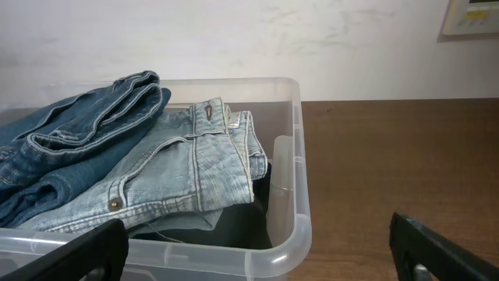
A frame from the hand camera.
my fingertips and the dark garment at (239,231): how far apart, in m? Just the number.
0.149
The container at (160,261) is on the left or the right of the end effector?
left
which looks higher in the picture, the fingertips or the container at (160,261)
the fingertips
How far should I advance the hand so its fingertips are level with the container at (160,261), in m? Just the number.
0.019
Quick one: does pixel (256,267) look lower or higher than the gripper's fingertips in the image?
lower
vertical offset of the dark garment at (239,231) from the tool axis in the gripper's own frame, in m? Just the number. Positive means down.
0.104
